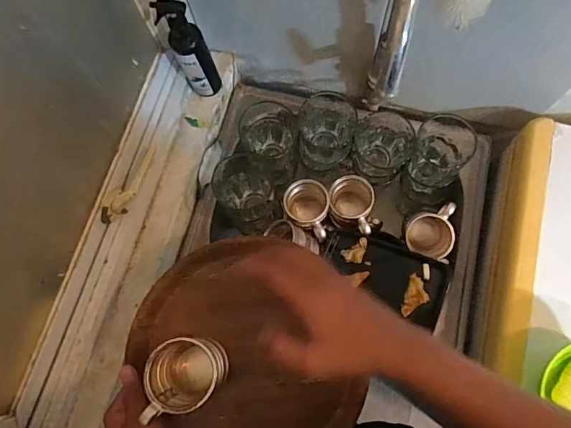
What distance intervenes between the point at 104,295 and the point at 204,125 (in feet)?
1.03

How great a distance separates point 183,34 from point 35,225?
12.61 inches

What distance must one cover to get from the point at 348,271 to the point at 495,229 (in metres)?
0.25

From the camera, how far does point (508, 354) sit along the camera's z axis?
56.1cm

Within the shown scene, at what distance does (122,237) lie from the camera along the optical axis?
2.137 ft

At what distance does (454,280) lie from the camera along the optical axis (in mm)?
664

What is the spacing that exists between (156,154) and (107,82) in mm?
133

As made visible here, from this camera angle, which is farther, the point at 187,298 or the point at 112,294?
the point at 112,294

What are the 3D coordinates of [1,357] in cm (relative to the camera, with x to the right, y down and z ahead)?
(-33.9, 17.2, 52.0)

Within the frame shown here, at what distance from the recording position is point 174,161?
707 mm

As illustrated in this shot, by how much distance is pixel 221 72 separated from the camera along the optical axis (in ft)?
2.42

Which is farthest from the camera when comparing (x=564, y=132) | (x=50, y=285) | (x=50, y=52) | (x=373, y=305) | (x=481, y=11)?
(x=564, y=132)

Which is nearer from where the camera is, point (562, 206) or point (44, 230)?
point (44, 230)

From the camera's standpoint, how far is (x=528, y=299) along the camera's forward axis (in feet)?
1.84

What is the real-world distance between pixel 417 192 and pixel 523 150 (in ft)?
0.60

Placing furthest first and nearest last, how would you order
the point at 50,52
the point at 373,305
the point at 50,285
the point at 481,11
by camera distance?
the point at 50,285 > the point at 50,52 > the point at 481,11 > the point at 373,305

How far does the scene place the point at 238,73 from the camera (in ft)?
2.59

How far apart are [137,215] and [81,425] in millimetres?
310

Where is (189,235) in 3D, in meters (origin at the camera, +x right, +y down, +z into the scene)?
(-0.162, 0.036, 0.721)

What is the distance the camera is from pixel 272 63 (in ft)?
2.48

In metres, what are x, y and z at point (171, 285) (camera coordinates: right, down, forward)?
(-0.147, 0.093, 0.547)

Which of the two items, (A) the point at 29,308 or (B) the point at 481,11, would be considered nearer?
(B) the point at 481,11

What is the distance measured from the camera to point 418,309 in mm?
634
